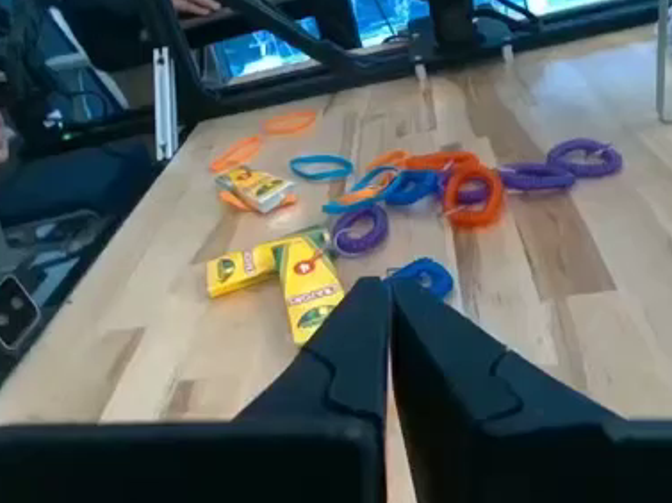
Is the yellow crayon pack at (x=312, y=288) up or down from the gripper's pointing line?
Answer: You'd move down.
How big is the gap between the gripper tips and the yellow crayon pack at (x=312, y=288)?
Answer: 26.7 centimetres away.
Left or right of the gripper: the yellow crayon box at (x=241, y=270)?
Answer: Easy: left.
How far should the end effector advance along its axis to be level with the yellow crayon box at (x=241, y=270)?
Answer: 28.1 centimetres ahead.
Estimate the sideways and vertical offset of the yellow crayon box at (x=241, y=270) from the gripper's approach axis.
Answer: Move the gripper 8.6 centimetres left and 14.3 centimetres down.
